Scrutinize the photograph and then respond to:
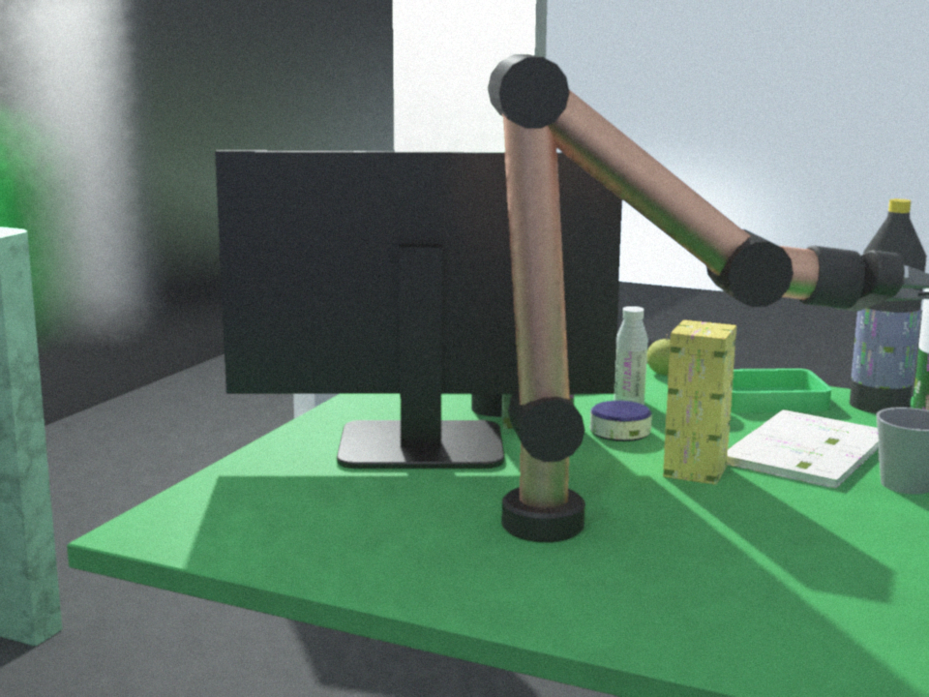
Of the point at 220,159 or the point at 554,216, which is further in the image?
the point at 220,159

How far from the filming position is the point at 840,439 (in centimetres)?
168.2

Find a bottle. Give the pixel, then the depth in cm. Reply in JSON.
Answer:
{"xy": [631, 357], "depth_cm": 182.9}

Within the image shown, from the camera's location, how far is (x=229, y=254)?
1.596 meters

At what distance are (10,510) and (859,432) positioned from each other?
6.179 ft

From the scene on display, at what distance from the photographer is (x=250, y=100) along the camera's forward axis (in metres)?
5.131

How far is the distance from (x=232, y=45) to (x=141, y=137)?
66.4 centimetres

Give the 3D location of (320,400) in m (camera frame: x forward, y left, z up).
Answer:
(2.950, 0.343, -0.124)

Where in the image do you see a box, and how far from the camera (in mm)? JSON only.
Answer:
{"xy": [699, 401], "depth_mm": 1532}

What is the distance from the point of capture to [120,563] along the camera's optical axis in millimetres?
1343

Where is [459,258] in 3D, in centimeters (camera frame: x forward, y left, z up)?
(160.4, 0.7, 11.6)

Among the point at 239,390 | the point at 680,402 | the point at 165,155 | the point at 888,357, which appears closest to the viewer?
the point at 680,402

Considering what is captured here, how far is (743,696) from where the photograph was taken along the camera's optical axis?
107.7 centimetres

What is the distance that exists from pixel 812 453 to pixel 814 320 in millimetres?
4352

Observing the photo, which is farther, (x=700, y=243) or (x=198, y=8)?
(x=198, y=8)

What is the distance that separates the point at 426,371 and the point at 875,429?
637 mm

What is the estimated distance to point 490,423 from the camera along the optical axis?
1741 mm

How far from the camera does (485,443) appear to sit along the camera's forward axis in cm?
166.0

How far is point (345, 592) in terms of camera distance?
1.259 metres
